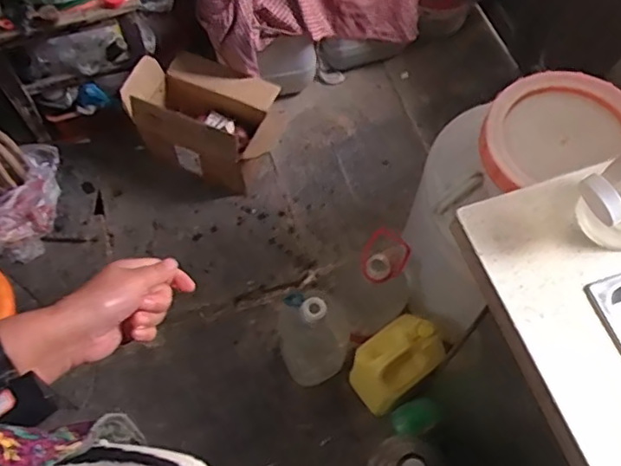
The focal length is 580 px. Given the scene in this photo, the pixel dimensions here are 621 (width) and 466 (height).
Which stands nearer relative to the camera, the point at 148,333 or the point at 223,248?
the point at 148,333

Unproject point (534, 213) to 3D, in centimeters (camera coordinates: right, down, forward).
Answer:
(30.5, -2.6, 79.1)

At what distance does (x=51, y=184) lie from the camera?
1.61m

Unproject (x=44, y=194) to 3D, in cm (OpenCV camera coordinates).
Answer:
(-72.6, -10.5, 159.0)

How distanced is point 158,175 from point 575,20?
125.5cm

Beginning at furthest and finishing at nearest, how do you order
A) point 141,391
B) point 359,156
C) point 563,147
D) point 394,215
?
1. point 359,156
2. point 394,215
3. point 141,391
4. point 563,147

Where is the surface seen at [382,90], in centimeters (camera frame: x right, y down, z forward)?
(22.4, -44.4, 181.5)

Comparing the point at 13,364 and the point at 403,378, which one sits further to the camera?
the point at 403,378

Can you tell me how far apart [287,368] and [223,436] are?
0.22 meters

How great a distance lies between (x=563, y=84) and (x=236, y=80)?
89.8 centimetres

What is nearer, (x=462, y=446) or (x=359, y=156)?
(x=462, y=446)

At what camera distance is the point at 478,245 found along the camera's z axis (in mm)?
771

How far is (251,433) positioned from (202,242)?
53.8 cm

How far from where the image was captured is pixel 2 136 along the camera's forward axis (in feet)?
5.26

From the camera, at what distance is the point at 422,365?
1.22 metres

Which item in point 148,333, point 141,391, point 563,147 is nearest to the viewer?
point 148,333

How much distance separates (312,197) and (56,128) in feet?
2.50

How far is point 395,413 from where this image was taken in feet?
4.06

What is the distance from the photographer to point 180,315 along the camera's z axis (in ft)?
4.86

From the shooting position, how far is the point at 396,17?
164.7 cm

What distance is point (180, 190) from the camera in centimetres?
165.6

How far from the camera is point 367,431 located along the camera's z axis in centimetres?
134.6

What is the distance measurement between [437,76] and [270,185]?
2.216ft
